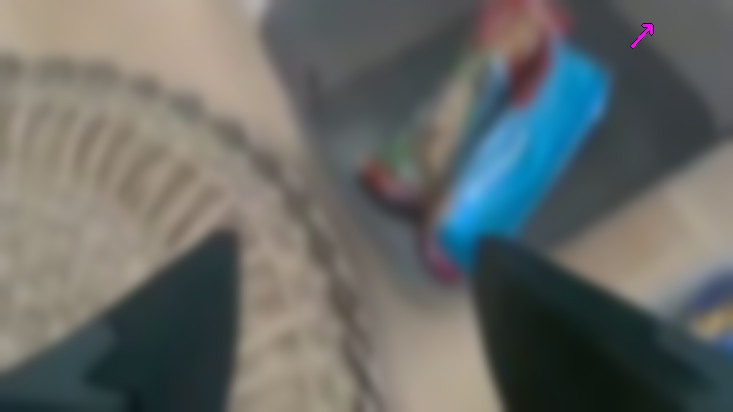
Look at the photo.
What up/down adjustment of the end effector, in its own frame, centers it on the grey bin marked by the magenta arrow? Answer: up by 8 millimeters
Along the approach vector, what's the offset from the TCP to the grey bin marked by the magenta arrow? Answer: 229 millimeters
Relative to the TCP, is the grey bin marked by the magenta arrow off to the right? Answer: yep
